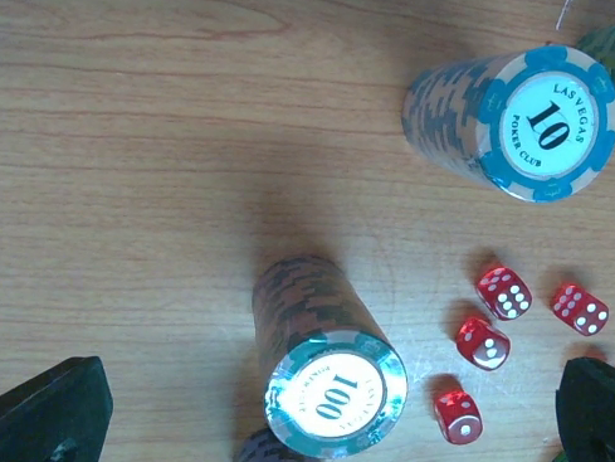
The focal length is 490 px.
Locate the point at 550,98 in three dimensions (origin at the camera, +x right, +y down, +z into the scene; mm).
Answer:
(61, -33, 119)

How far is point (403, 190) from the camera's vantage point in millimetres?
192

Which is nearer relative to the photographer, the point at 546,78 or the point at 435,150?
the point at 546,78

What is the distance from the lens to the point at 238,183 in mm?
184

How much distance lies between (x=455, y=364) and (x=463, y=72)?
0.429 feet

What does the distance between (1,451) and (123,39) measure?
13.8cm

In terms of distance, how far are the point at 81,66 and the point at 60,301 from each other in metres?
0.086

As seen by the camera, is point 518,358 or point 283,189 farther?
point 518,358

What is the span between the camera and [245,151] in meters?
0.182

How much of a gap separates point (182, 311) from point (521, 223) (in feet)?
0.465

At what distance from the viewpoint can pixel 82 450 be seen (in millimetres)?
90

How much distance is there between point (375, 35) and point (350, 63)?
0.014m

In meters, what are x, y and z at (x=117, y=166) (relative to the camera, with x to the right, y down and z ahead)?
(-0.068, -0.023, 0.178)

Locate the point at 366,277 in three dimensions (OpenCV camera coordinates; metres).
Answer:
(0.024, 0.019, 0.200)

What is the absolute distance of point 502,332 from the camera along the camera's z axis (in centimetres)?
20.6

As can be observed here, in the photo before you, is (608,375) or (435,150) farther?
(435,150)

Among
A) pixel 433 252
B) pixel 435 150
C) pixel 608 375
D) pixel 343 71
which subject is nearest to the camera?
pixel 608 375

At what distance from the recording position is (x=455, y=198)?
0.195m

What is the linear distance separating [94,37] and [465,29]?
132mm

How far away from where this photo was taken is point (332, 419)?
0.135 meters

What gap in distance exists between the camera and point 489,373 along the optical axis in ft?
0.716

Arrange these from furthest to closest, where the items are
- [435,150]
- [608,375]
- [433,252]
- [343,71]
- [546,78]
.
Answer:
[433,252]
[343,71]
[435,150]
[546,78]
[608,375]

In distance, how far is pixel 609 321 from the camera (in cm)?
21.9
